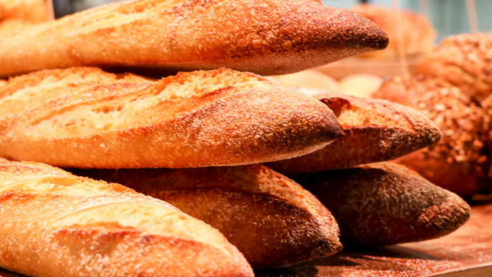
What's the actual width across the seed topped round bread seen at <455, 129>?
around 0.105 m
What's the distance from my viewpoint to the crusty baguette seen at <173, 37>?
around 0.662 m
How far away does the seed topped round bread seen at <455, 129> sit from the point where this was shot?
around 0.839 m
